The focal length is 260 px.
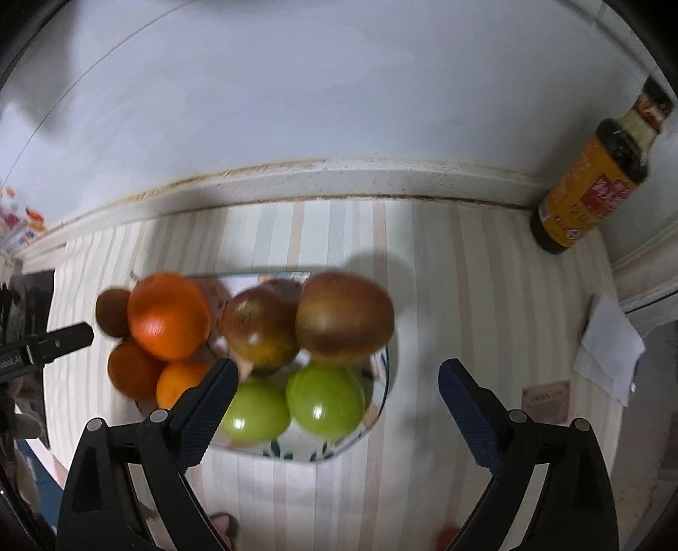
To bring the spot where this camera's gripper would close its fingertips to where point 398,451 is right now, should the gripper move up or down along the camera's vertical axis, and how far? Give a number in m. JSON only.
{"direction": "down", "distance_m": 0.104}

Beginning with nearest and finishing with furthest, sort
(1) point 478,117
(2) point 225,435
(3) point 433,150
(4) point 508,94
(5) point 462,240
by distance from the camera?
(4) point 508,94, (1) point 478,117, (2) point 225,435, (3) point 433,150, (5) point 462,240

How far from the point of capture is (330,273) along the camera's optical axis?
15.6 cm

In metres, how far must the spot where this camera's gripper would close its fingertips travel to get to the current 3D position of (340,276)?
0.05

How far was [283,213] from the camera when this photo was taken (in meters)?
0.27

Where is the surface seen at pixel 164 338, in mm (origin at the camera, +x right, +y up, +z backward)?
(-135, -39, -170)

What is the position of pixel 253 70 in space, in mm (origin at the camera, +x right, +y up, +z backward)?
(-60, 156, -132)

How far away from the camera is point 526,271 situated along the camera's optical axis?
22.5 cm

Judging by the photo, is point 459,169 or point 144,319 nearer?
point 144,319

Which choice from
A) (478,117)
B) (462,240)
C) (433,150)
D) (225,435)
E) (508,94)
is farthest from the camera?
(462,240)

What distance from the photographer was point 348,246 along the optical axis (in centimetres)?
24.9

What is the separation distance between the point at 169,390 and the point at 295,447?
0.363 ft

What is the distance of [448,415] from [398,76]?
0.897ft

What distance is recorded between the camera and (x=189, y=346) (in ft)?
0.60

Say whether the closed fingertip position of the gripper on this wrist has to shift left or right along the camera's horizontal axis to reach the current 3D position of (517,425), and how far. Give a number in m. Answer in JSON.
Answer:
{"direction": "right", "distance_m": 0.056}

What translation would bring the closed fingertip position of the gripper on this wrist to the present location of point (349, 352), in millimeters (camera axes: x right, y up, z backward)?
(6, -1, -21)

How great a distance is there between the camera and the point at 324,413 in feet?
0.51

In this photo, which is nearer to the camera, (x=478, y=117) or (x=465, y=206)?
(x=478, y=117)

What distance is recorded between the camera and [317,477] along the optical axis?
18.7cm

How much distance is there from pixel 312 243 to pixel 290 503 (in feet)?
0.84

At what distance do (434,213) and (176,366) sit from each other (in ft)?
0.93

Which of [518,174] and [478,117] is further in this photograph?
[518,174]

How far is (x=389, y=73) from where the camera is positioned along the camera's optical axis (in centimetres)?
13.6

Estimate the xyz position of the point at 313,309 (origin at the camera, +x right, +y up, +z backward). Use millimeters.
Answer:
(-13, -12, -149)

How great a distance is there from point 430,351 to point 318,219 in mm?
168

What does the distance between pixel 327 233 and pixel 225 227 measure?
118 millimetres

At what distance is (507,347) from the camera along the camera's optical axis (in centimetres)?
20.6
